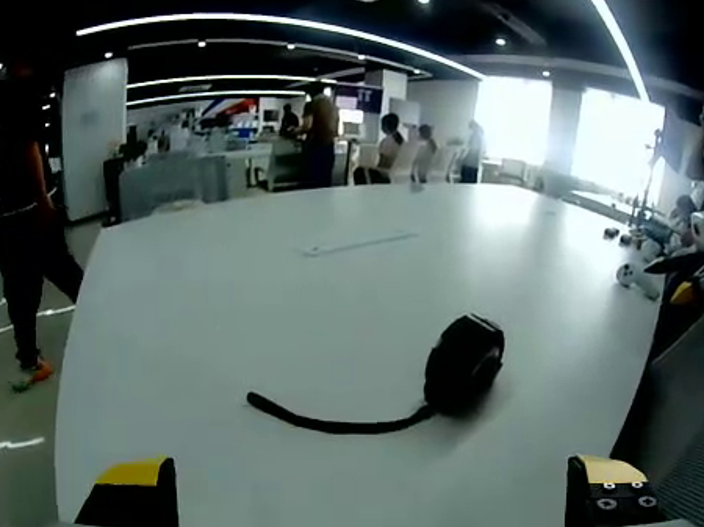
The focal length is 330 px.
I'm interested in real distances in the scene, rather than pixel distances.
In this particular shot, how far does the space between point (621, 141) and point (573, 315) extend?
196.52 inches

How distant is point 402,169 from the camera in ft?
11.269

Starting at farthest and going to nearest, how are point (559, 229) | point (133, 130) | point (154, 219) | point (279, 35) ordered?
point (133, 130)
point (279, 35)
point (559, 229)
point (154, 219)

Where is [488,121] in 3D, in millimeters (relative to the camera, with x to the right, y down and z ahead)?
(2397, -2673, 5301)

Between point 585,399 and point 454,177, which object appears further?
point 454,177

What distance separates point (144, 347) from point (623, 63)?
5.657 m

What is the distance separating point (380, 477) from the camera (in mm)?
222

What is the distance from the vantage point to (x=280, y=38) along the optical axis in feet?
14.701

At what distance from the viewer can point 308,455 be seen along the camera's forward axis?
24.1 cm

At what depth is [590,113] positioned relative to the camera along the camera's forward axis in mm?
3752

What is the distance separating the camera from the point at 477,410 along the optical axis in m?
0.288

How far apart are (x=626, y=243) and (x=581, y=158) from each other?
415.2 cm

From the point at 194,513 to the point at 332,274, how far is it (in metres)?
0.438

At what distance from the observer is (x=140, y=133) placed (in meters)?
4.937

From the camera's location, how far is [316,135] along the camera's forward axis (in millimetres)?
3063

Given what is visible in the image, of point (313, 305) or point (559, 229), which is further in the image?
point (559, 229)

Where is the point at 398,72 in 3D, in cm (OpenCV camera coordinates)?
(88.4, -422.0, 638.1)

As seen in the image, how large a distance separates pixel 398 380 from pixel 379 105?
414.2 cm

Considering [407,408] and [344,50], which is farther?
[344,50]

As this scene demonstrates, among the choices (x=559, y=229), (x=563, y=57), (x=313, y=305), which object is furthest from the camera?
(x=563, y=57)

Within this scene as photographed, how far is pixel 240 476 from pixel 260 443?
0.038 m

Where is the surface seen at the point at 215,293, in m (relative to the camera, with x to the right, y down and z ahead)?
(-0.218, 0.042, 0.496)

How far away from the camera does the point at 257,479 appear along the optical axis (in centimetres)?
21.5
